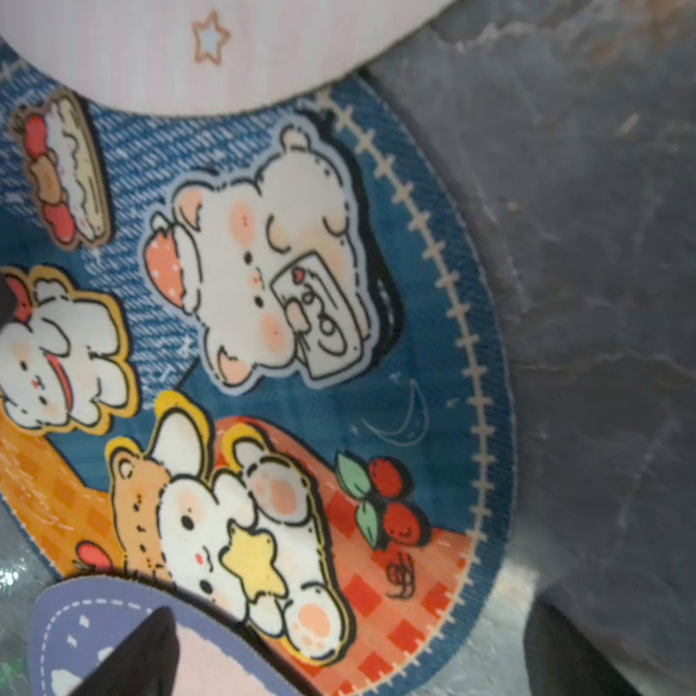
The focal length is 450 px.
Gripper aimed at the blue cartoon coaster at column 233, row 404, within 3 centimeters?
nope
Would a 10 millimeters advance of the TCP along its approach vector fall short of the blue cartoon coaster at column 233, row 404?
yep
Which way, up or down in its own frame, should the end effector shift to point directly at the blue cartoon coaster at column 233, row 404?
up
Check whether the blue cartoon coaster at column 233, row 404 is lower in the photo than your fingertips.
nope
